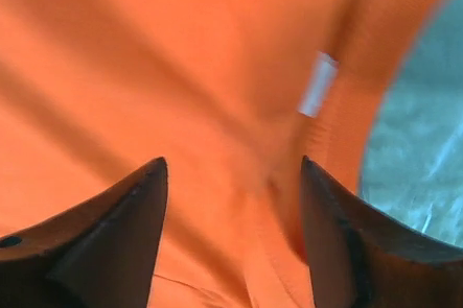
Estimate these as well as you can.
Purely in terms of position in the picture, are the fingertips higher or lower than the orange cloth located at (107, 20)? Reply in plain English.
The fingertips are lower in the picture.

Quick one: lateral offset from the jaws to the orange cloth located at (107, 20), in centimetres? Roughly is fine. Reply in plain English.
Laterally, the orange cloth located at (107, 20) lies away from the gripper tips by 6 centimetres left.

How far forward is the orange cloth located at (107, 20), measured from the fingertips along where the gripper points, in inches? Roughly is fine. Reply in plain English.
The gripper's remaining advance to be level with the orange cloth located at (107, 20) is 3 inches.

